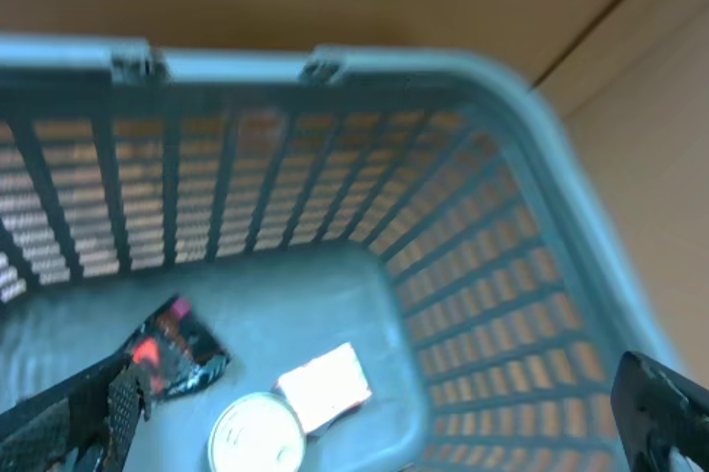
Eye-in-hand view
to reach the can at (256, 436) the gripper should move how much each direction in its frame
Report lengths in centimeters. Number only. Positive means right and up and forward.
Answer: [-10.0, -26.5, 19.5]
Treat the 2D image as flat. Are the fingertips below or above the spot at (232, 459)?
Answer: above
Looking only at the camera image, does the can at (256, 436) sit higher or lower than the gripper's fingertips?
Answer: lower
